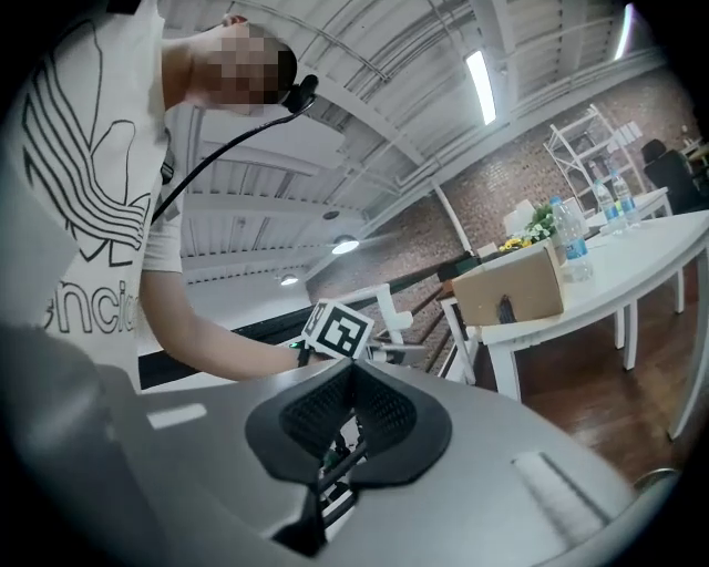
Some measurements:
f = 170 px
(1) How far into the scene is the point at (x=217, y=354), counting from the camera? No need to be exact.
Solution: 22 centimetres
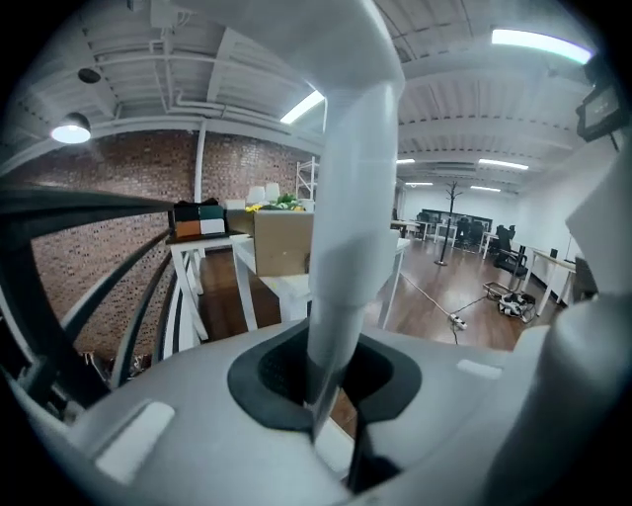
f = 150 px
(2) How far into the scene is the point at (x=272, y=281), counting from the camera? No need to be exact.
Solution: 29 centimetres
